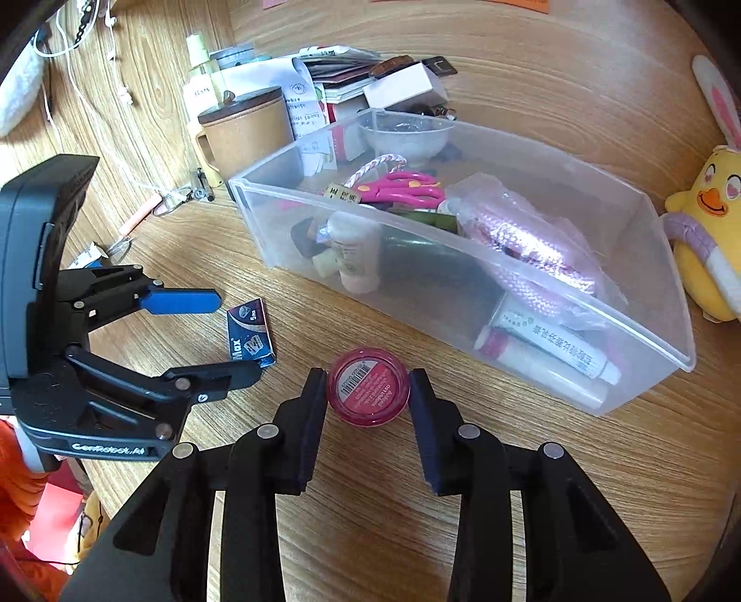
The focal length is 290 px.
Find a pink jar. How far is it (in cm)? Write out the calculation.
Location: (368, 387)
Opposite edges: (368, 347), (368, 427)
Size in pixels = 427 - 347 = 80 px
Actual size: about 3.5 cm
Depth = focal length * actual size / size in pixels = 290 * 3.5 / 80 = 12.7 cm
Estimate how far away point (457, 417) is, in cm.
8.5
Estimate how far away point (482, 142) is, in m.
0.189
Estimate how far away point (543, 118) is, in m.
0.222
